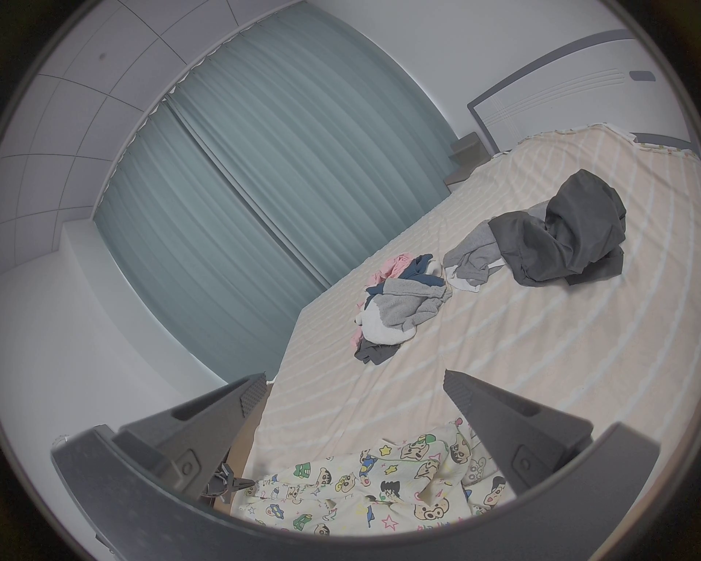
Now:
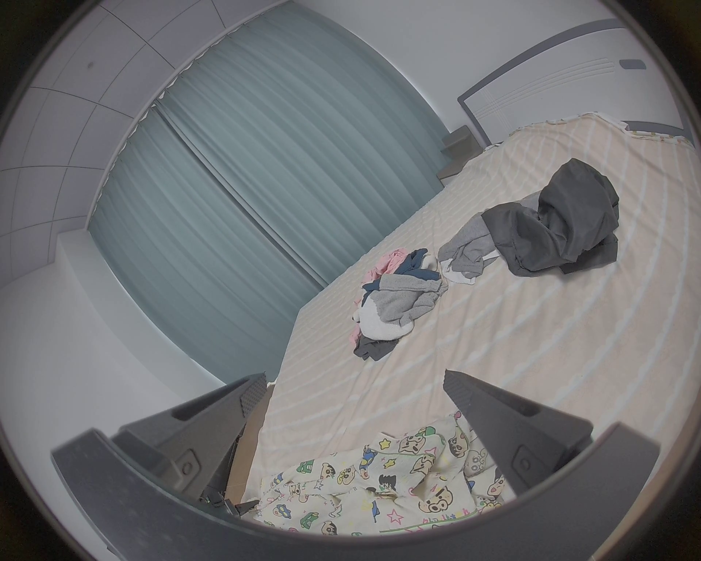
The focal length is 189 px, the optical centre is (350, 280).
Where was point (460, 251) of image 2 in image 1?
[466, 258]
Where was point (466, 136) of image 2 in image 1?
[474, 143]
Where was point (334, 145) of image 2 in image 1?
[343, 147]
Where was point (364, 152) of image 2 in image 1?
[372, 155]
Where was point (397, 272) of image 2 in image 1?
[401, 276]
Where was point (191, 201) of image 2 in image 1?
[198, 196]
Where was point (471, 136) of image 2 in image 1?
[480, 142]
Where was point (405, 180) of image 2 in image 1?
[412, 185]
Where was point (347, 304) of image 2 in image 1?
[350, 306]
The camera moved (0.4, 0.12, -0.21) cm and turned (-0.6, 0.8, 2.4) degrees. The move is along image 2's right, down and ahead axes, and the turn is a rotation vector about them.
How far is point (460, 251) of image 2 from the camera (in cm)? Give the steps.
In image 1: (466, 258)
Lens distortion: too large to triangulate
Depth by eye ≈ 49.1 cm
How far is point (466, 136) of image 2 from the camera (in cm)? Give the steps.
In image 1: (474, 143)
Lens distortion: too large to triangulate
Depth by eye ≈ 109.3 cm
